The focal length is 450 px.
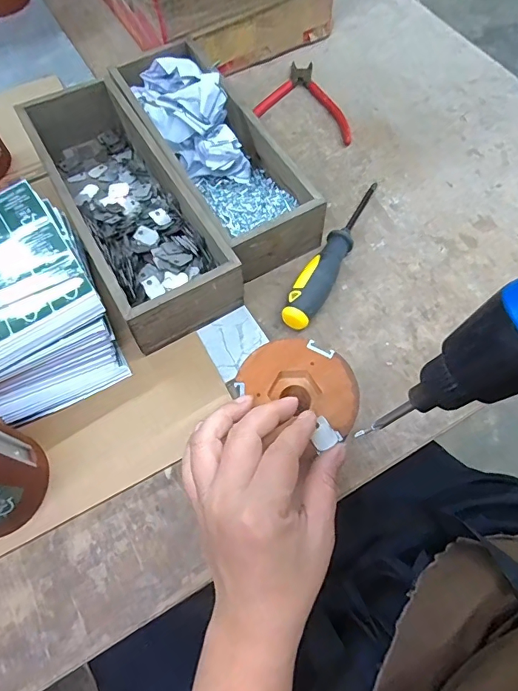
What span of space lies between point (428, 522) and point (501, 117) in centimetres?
45.2

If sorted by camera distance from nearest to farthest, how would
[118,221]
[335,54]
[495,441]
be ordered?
[118,221]
[335,54]
[495,441]

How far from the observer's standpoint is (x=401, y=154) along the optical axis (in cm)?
49.8

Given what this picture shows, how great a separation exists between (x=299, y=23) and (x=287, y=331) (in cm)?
41.5

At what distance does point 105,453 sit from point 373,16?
2.123ft

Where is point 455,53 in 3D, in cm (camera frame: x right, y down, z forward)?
(24.8, -36.7, 56.8)

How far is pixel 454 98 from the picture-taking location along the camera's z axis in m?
0.54

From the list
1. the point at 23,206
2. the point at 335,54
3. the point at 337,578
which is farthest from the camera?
the point at 335,54

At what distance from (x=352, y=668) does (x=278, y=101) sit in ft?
1.85

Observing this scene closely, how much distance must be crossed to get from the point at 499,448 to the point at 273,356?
0.92 m

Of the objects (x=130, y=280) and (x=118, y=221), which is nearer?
(x=130, y=280)

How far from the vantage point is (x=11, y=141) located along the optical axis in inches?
20.16

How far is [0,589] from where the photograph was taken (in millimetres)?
326

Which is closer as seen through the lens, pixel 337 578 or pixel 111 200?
pixel 337 578

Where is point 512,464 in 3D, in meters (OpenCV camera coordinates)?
(0.568, 0.265, 1.009)

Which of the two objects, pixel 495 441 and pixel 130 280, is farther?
pixel 495 441

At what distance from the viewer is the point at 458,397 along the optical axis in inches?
7.31

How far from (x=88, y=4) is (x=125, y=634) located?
0.77m

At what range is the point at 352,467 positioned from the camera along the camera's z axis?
0.36 m

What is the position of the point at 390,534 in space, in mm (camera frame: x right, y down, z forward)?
(110, 157, 377)

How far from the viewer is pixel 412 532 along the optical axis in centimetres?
37.2

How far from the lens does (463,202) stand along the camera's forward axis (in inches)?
18.44

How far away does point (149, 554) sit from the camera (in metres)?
0.33
